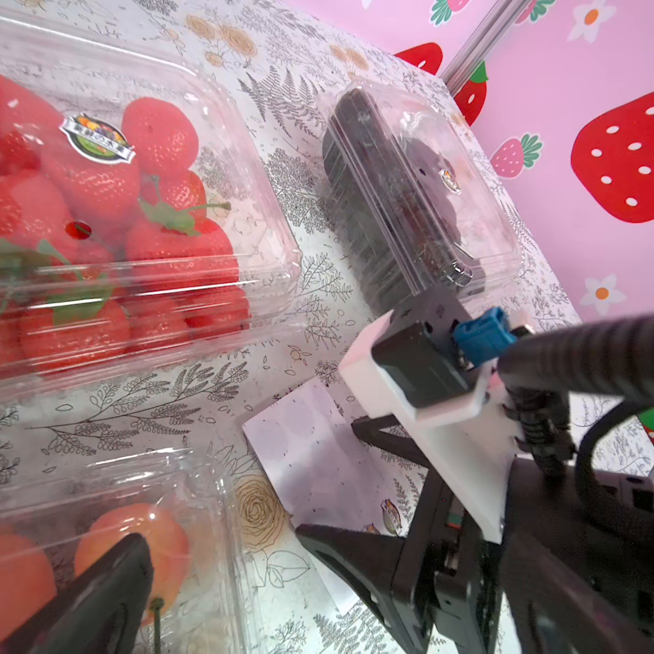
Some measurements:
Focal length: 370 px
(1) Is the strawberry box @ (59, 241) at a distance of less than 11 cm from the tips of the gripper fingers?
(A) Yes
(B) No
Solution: (B) No
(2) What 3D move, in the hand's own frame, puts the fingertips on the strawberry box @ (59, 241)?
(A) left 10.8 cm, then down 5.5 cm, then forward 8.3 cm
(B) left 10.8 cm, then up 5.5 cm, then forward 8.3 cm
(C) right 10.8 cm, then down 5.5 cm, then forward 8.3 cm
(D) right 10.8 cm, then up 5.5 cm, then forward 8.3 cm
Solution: (B) left 10.8 cm, then up 5.5 cm, then forward 8.3 cm
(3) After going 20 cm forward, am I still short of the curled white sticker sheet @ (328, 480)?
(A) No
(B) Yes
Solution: (A) No
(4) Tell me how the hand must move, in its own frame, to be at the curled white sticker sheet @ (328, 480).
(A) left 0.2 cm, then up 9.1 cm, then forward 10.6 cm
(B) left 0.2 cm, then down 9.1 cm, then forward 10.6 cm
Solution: (B) left 0.2 cm, then down 9.1 cm, then forward 10.6 cm
